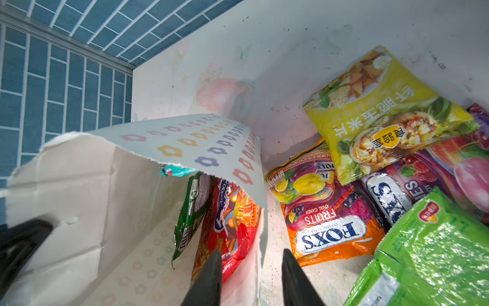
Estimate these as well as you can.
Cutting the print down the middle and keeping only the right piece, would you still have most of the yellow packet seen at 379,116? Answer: Yes.
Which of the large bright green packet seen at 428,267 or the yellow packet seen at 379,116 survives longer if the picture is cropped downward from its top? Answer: The large bright green packet.
